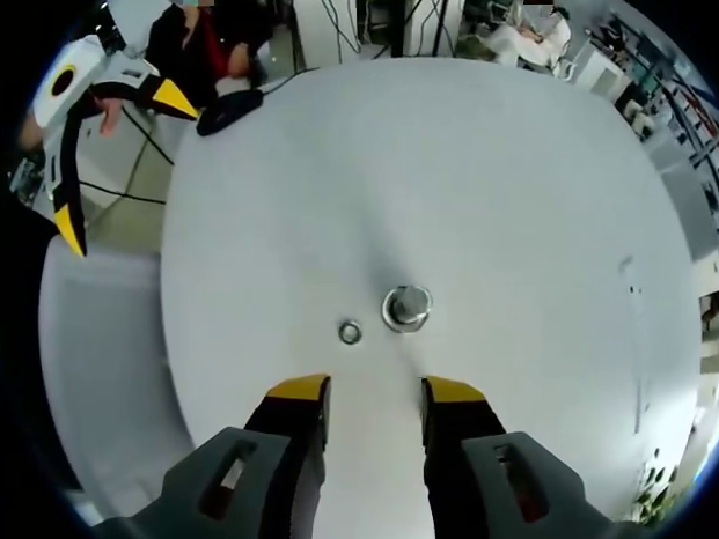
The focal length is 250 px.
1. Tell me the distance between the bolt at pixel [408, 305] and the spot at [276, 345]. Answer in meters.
0.123 m
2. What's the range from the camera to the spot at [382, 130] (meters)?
0.249 m
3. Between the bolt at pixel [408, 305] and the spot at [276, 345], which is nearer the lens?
the bolt at pixel [408, 305]
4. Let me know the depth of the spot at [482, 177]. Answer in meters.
0.227 m
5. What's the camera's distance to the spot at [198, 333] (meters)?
0.199 m
